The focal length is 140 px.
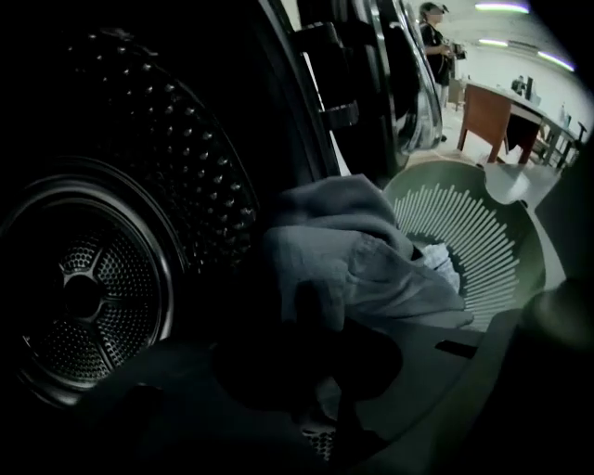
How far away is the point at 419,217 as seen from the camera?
0.320m

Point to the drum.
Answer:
(92, 288)

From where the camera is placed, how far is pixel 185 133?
0.525ft

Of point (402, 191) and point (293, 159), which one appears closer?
point (293, 159)

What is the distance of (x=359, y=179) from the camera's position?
0.116 metres

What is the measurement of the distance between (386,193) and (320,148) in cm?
16.8

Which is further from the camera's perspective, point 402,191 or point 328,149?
point 402,191

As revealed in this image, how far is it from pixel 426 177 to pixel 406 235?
217 mm

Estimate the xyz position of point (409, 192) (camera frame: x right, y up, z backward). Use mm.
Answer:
(239, 97, -255)

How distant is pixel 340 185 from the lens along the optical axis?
0.115m

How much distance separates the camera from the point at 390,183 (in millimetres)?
204

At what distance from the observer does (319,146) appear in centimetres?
10.2

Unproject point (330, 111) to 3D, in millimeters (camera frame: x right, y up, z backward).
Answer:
(25, 104, -92)

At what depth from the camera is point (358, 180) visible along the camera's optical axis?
116 millimetres

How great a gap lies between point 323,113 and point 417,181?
0.266 meters

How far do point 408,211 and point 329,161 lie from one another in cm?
31.3

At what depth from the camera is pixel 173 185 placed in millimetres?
237
